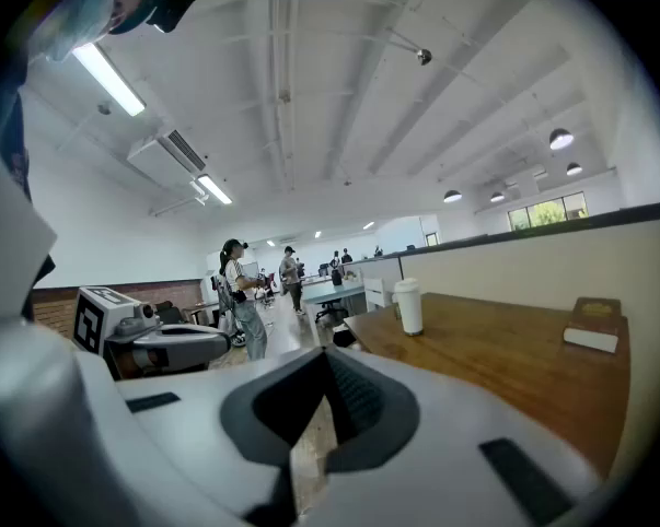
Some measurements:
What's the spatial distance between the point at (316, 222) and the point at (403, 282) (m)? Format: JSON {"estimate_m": 4.171}
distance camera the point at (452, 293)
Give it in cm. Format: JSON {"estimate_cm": 78.9}
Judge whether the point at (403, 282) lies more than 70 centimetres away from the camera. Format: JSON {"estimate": false}
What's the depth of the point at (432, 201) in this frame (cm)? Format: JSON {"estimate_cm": 485.9}
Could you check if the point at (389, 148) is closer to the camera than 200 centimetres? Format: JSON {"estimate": false}
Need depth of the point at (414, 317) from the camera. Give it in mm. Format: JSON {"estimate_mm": 508}
